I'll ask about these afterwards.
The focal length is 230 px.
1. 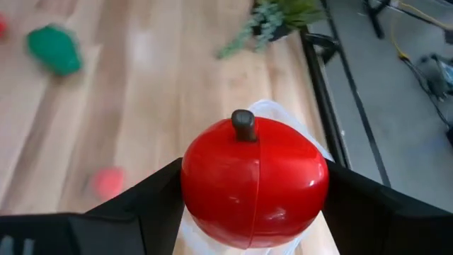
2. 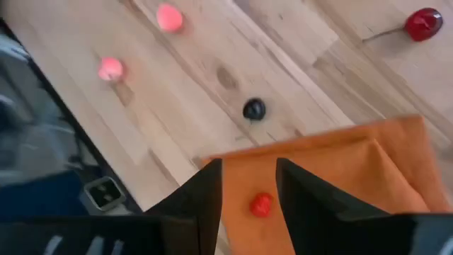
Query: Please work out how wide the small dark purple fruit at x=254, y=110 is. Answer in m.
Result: It's about 0.024m across.
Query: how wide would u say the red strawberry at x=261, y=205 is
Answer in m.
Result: It's about 0.024m across.
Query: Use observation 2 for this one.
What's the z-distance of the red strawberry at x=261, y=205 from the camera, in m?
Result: It's about 0.256m away.
